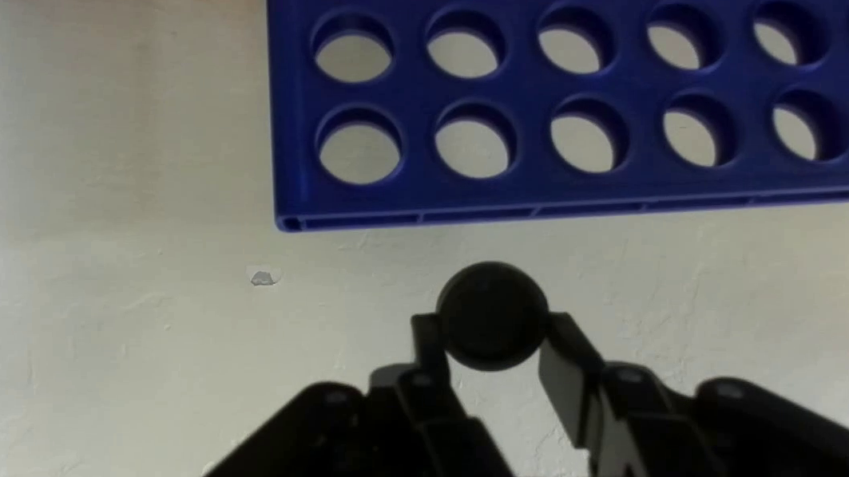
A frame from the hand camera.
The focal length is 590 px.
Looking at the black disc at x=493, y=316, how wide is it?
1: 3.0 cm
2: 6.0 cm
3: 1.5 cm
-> 1
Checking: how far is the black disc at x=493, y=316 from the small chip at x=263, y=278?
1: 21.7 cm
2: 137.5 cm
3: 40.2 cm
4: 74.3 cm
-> 1
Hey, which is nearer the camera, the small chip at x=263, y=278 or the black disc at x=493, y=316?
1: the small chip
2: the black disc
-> 2
